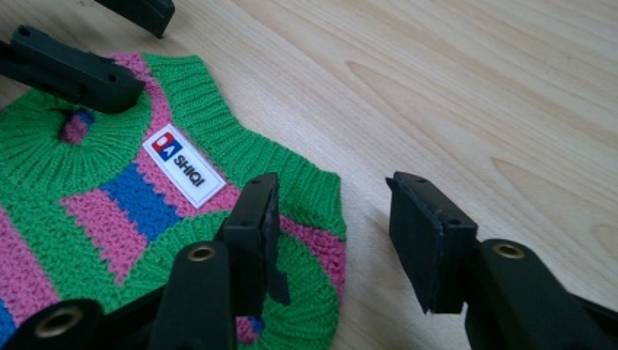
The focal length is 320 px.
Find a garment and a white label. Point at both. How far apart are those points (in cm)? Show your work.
Garment: at (99, 220), depth ≈ 11.5 cm
White label: at (191, 174), depth ≈ 12.0 cm
Difference across the image ≈ 3.6 cm
Depth difference = 12.0 − 11.5 = 0.5 cm
Straight-line distance = √(difference across the image² + depth difference²) = √(3.6² + 0.5²) = 3.6 cm
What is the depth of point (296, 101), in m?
0.14
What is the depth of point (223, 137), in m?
0.12
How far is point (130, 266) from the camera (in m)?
0.10
